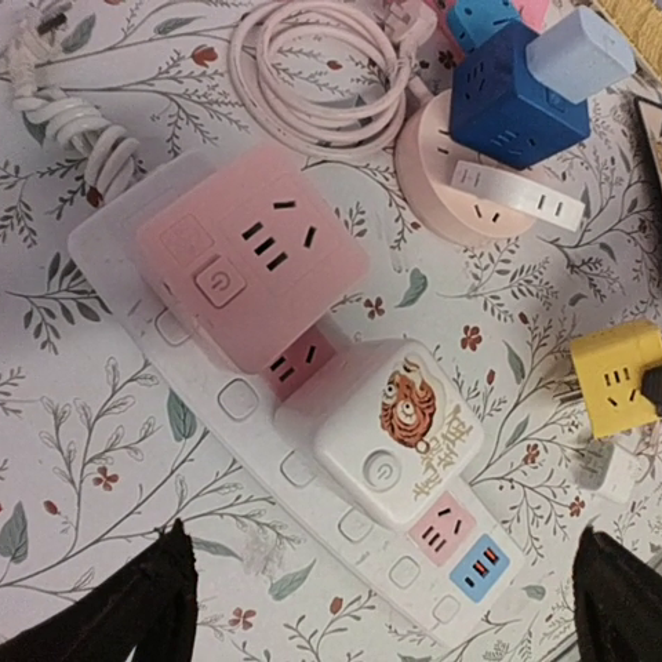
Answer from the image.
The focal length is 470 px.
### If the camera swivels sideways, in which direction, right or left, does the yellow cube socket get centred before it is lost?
right

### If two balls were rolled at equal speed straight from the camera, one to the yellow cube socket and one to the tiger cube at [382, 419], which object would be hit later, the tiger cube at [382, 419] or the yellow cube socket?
the yellow cube socket

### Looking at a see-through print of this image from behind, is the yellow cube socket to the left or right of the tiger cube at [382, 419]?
left

